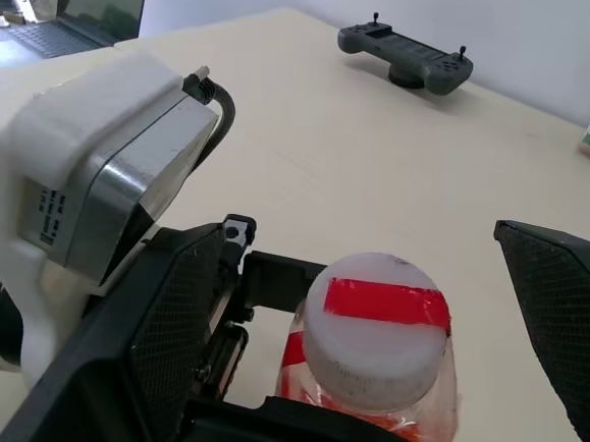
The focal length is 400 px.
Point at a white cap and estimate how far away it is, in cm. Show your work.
Location: (377, 366)
Edge pixels: (304, 332), (445, 332)
Apparent size = 445 - 304 = 141 px
True size ~ 3.4 cm
Depth = focal length * true size / apparent size = 400 * 3.4 / 141 = 9.6 cm
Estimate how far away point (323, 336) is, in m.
0.094
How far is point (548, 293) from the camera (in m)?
0.079
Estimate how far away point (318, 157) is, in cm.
44.2
